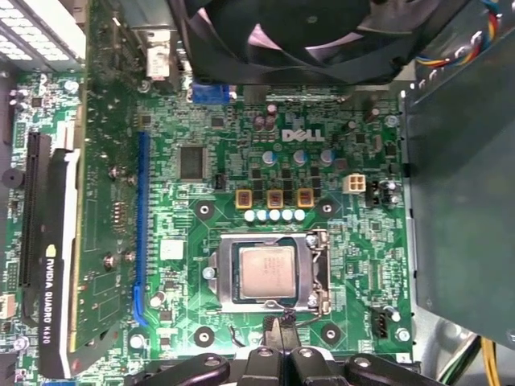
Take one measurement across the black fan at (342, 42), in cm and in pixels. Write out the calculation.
Real size ≈ 9.3 cm
Endpoints: (183, 42), (430, 42)
Apparent size = 430 - 183 = 247 px
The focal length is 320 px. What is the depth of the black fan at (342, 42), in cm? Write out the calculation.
Distance = focal length × real size / apparent size = 320 × 9.3 / 247 = 12.0 cm
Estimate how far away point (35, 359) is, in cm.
18.3
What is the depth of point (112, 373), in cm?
18.3
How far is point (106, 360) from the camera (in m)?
0.18
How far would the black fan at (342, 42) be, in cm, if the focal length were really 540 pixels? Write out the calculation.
Distance = focal length × real size / apparent size = 540 × 9.3 / 247 = 20.3 cm
